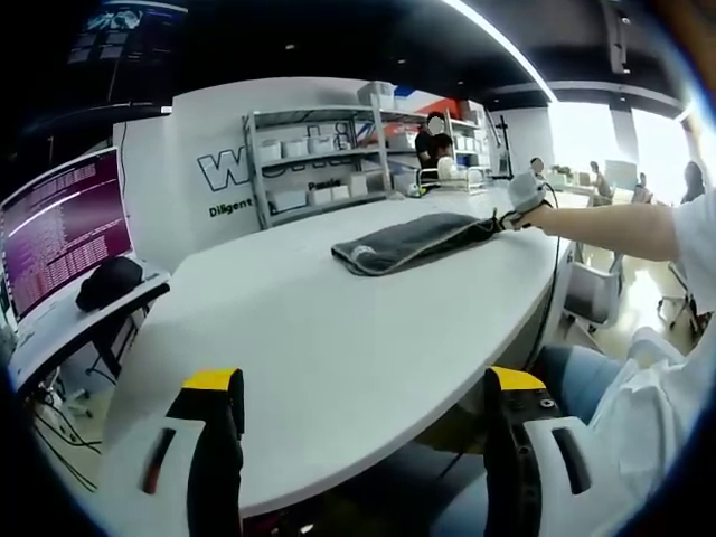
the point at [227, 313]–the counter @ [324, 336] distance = 202 mm
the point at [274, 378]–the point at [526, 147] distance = 6710 mm
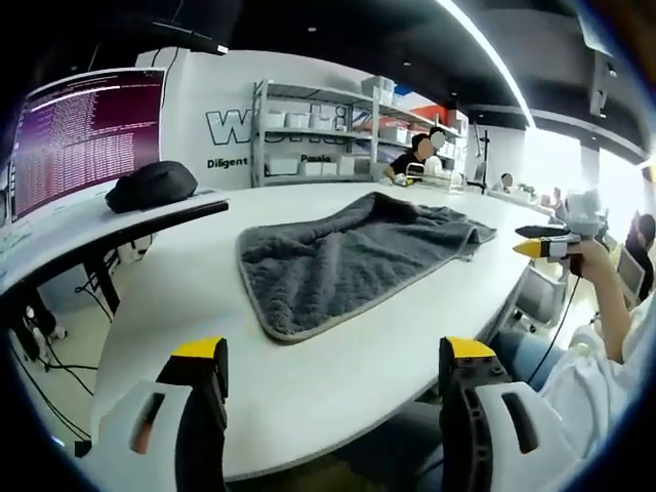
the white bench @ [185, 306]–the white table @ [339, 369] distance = 189 mm
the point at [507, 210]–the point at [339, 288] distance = 1329 mm
